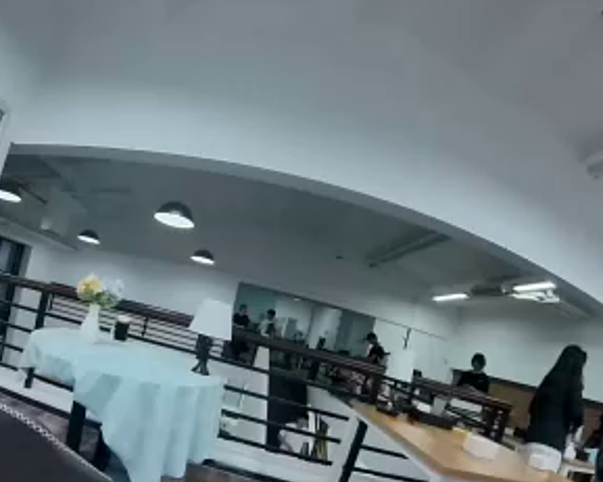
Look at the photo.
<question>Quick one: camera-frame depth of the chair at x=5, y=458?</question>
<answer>10.2 in.</answer>
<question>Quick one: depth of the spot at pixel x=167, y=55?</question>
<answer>99.6 in.</answer>
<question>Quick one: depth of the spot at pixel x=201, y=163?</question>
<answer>94.4 in.</answer>
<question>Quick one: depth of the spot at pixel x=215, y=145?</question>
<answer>92.8 in.</answer>
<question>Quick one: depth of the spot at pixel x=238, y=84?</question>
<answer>100.3 in.</answer>
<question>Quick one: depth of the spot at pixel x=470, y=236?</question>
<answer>106.7 in.</answer>
